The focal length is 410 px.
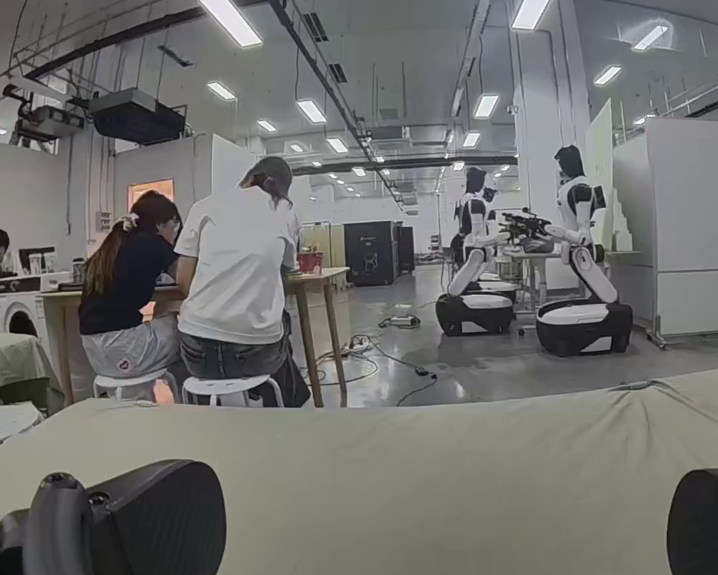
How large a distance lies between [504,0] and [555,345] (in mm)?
5508

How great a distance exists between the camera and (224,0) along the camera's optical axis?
3.249 metres

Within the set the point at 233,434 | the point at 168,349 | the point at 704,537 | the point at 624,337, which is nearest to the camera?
the point at 704,537

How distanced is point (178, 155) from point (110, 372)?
619.1 centimetres

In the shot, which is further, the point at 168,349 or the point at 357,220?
the point at 357,220

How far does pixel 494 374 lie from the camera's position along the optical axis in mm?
2413

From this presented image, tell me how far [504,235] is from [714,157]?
6.243ft

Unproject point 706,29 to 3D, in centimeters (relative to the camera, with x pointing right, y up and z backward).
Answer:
(597.6, 478.8, -437.3)

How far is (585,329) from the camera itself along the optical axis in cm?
244.0

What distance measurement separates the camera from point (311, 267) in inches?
74.25

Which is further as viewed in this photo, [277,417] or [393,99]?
[393,99]

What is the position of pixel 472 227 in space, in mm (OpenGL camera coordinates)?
(993, 537, -3455)

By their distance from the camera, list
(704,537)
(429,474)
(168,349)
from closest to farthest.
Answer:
(704,537)
(429,474)
(168,349)

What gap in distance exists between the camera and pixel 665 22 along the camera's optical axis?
4.607 m

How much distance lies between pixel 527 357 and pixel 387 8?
5739mm

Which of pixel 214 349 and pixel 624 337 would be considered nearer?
pixel 214 349

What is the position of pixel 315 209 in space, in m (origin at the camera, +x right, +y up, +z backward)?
(-0.874, 1.506, -7.846)

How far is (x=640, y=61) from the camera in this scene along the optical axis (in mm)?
5193

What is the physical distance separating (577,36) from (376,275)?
17.745ft

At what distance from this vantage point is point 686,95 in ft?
17.103

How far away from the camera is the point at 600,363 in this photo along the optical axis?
2.307 metres

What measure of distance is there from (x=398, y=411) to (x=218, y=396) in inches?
24.37

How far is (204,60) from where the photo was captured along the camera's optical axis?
6.274 meters
